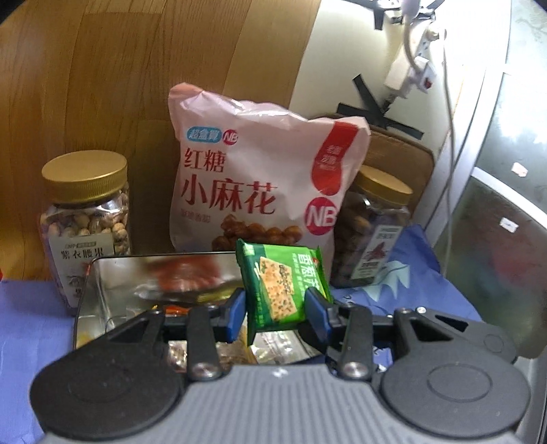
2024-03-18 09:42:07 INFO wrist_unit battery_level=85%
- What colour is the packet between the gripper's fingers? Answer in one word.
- Green
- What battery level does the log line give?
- 85%
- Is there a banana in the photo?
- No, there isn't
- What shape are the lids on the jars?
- Round and flat
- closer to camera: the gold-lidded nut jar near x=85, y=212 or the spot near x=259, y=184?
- The gold-lidded nut jar
